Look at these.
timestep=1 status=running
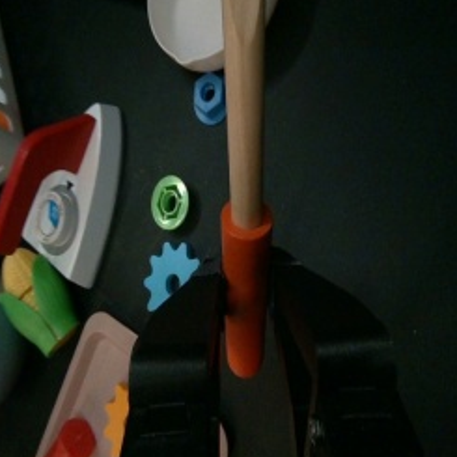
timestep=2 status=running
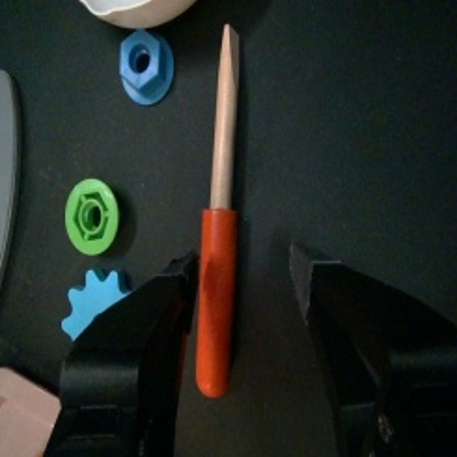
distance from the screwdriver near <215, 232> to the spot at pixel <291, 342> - 5.9 cm
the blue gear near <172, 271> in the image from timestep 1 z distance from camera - 21.5 cm
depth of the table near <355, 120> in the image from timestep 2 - 14.8 cm
